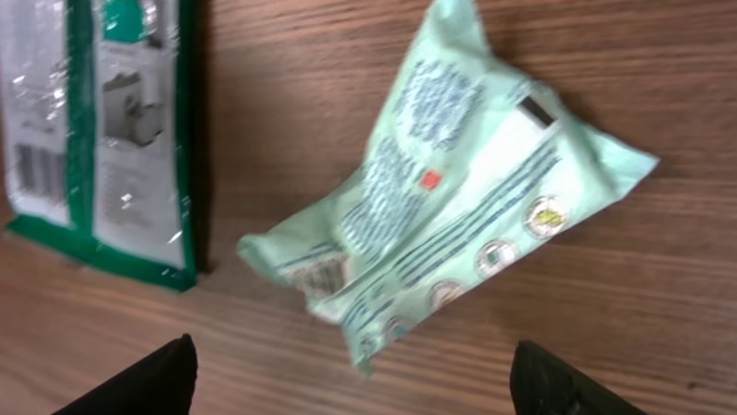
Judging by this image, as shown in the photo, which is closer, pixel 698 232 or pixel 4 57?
pixel 698 232

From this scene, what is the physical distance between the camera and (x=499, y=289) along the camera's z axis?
160 mm

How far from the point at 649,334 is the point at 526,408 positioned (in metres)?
0.086

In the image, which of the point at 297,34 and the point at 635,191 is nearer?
the point at 635,191

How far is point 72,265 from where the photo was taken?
25.9 centimetres

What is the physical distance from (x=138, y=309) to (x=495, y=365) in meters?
0.208

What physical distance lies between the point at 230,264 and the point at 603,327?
0.548 ft

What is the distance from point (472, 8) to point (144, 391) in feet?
0.404

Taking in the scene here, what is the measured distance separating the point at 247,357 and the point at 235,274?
49mm

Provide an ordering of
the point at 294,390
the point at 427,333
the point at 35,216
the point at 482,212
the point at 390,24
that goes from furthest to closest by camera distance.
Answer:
the point at 35,216
the point at 294,390
the point at 427,333
the point at 390,24
the point at 482,212

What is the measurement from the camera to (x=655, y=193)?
0.135 meters

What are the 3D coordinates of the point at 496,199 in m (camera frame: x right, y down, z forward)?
(0.038, -0.002, 0.123)

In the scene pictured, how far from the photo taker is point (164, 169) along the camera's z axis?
19.2cm

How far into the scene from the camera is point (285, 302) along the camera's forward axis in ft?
0.657

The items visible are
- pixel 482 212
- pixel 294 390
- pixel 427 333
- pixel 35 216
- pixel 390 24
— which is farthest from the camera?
pixel 35 216

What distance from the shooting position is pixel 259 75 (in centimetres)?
17.7

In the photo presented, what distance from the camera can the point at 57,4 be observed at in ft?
0.641

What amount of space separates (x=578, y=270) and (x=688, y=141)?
0.053 meters

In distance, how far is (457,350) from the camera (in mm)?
173

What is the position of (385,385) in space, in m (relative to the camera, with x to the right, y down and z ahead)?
(0.008, 0.083, 0.190)

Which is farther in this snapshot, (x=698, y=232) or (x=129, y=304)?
(x=129, y=304)

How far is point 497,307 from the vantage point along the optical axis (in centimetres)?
16.2

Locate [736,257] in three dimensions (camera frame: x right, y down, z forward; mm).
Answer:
(115, 16, 131)
